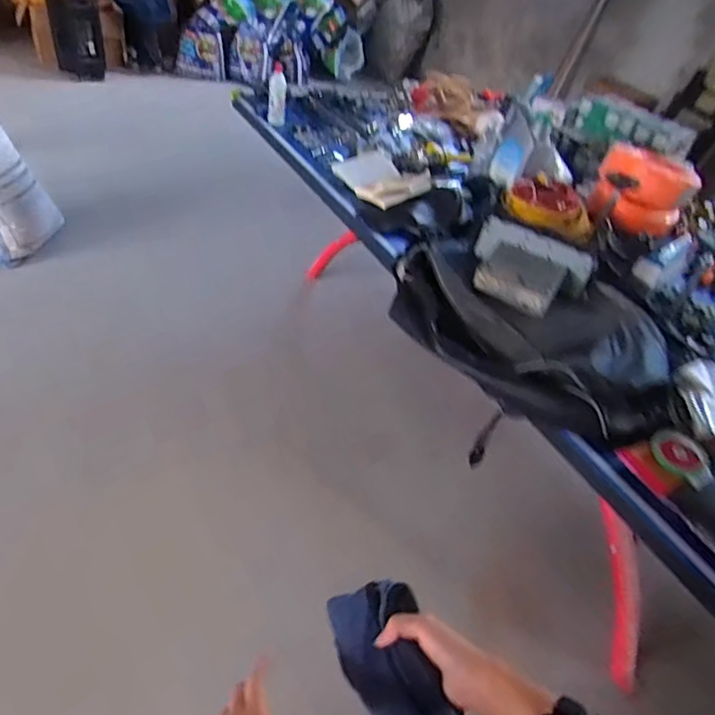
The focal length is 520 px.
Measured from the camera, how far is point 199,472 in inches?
68.45

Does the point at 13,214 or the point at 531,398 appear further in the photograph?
the point at 13,214

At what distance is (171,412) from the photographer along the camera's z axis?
1850 millimetres

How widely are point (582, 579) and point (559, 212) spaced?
1.079 metres

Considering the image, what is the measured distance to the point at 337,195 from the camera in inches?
63.49

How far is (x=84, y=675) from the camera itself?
142.9cm

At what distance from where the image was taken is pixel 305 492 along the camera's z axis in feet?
5.913

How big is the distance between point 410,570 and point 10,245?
2.076 m

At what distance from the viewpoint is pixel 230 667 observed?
157.2cm

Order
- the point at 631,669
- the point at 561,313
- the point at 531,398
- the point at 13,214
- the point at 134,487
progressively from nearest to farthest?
1. the point at 531,398
2. the point at 561,313
3. the point at 631,669
4. the point at 134,487
5. the point at 13,214

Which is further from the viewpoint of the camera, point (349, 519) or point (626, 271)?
point (349, 519)

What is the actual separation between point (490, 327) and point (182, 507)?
1156 millimetres

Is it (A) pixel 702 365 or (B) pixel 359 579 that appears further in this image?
(B) pixel 359 579

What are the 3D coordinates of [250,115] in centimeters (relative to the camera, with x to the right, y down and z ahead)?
(-41.4, -94.2, 200.5)

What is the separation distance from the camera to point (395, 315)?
50.45 inches

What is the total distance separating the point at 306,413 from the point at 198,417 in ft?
1.240

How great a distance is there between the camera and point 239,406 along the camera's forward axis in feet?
5.924

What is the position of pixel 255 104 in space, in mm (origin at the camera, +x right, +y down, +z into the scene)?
(-392, -970, 1979)

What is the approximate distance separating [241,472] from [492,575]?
0.896m

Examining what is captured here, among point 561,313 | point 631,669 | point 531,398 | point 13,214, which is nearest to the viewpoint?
point 531,398

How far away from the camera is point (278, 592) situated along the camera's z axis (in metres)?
1.676

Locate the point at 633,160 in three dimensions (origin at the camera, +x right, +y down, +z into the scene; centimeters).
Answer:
(90.6, -64.8, 169.2)

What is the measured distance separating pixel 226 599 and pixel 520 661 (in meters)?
0.934
